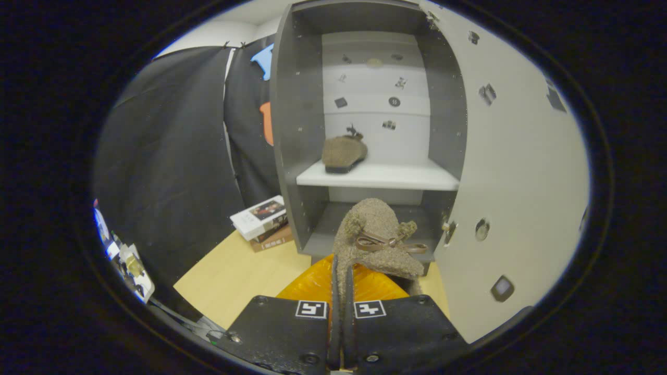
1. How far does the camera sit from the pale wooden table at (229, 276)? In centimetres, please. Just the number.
40.3
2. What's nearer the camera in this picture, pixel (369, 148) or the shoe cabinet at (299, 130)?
shoe cabinet at (299, 130)
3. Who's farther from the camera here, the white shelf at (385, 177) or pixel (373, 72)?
pixel (373, 72)
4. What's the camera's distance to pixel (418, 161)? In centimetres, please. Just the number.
50.2
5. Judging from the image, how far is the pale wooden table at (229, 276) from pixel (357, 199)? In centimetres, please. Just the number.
58.5
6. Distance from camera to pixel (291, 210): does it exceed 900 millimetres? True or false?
False
